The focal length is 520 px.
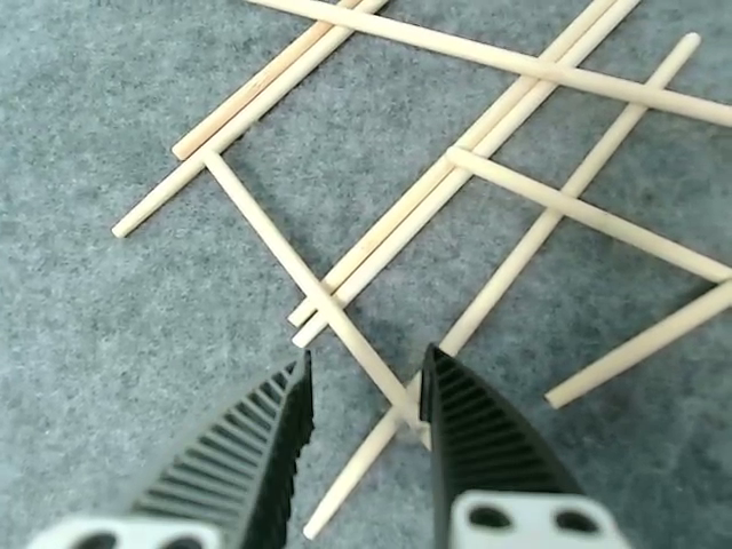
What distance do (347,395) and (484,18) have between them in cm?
13.6

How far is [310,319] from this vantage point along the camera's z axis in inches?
6.45

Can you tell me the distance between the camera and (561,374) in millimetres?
152

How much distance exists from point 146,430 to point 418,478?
86 mm

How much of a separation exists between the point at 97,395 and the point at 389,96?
0.455 ft

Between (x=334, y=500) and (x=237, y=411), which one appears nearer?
(x=237, y=411)

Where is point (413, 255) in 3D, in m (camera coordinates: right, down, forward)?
(0.016, -0.006, 0.166)

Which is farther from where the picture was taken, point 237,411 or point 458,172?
point 458,172

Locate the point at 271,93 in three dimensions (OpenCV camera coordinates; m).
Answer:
(-0.032, -0.064, 0.181)

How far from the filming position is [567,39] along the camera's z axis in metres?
0.172

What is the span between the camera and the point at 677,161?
0.161m

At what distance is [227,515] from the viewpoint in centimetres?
7.7

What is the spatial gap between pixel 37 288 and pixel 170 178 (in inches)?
2.37

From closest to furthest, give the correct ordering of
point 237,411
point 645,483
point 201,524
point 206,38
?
point 201,524, point 237,411, point 645,483, point 206,38

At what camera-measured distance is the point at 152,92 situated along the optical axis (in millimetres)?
191

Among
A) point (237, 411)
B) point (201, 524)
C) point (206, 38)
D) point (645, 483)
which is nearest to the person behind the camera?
point (201, 524)

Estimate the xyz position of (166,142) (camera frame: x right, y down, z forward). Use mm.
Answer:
(-71, -48, 186)

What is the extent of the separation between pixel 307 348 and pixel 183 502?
3.31 inches

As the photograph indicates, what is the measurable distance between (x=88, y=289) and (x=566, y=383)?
15.7cm

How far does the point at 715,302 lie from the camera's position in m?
0.145

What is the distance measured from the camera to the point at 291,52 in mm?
183

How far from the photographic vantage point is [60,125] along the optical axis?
193mm

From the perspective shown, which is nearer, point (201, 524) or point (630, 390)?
point (201, 524)
